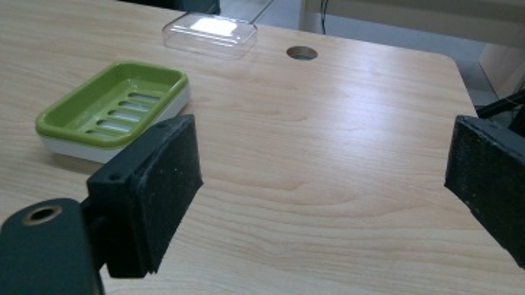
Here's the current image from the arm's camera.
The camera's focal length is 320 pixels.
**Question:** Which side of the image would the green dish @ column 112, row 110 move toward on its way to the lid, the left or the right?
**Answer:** Right.

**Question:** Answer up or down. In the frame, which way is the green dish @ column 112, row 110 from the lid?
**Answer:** Down.

